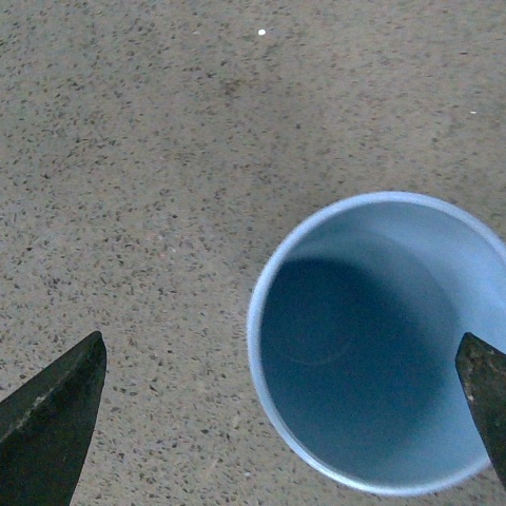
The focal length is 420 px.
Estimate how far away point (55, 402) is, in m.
0.076
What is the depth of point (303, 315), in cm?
20.7
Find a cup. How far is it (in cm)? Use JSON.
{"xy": [367, 299], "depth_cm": 20.7}
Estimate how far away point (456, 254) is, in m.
0.123
